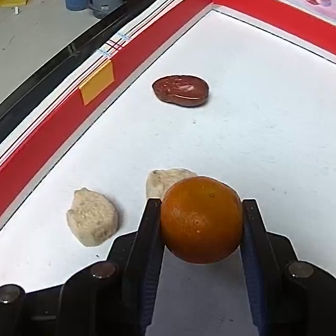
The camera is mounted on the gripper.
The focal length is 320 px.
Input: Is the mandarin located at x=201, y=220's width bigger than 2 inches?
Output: No.
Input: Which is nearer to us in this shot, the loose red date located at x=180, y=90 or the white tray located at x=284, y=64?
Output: loose red date
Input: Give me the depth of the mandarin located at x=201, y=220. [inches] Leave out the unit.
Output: 3.8
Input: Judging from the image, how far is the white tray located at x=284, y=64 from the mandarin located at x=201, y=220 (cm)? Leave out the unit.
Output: 14.2
